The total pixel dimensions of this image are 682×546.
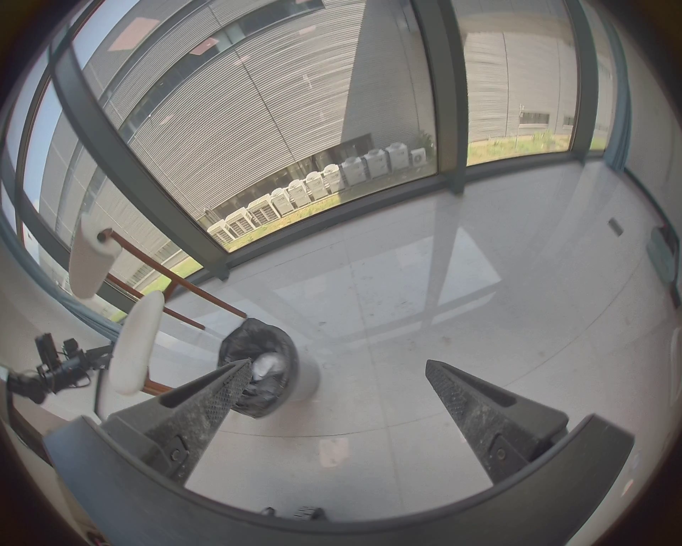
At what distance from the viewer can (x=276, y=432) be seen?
50.9 cm

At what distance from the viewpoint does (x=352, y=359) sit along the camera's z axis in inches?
22.50

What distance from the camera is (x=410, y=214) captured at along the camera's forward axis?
0.78 m

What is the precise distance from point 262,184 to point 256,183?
32 millimetres

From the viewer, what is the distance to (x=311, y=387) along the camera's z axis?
1.844 feet

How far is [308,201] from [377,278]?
0.61 metres

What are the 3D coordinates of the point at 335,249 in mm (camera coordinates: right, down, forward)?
(-24, -114, 818)

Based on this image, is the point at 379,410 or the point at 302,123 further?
the point at 302,123

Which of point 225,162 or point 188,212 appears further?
point 188,212

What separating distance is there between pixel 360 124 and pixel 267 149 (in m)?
0.44

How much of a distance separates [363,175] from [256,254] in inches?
29.15

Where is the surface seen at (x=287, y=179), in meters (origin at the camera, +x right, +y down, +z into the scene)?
(-0.277, -0.498, 0.875)

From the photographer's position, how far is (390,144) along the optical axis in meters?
0.79

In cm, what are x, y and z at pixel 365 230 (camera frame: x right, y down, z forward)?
(11.2, -20.1, 81.6)

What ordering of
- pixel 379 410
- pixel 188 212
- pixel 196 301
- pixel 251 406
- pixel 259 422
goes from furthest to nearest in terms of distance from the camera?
pixel 196 301, pixel 188 212, pixel 259 422, pixel 379 410, pixel 251 406

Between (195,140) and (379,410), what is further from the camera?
(195,140)

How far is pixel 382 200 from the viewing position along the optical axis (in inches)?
33.49

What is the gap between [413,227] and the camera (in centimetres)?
74.4

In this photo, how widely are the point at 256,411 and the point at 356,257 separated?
2.061 feet

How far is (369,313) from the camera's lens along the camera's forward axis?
0.63m

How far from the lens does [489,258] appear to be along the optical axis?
1.872 ft

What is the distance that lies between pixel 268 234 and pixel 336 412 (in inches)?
37.29

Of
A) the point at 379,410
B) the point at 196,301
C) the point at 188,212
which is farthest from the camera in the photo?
the point at 196,301
